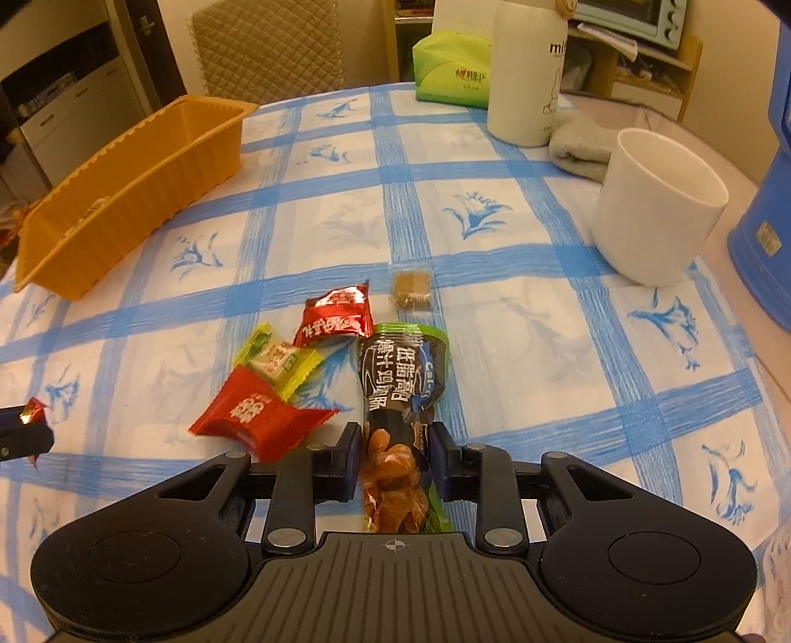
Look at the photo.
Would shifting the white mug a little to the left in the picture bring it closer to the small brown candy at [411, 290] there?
yes
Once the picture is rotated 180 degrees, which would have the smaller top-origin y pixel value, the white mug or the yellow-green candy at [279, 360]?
the yellow-green candy
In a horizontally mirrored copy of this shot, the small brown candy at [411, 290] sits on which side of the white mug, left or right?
right
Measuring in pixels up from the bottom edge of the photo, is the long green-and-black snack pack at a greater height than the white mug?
no
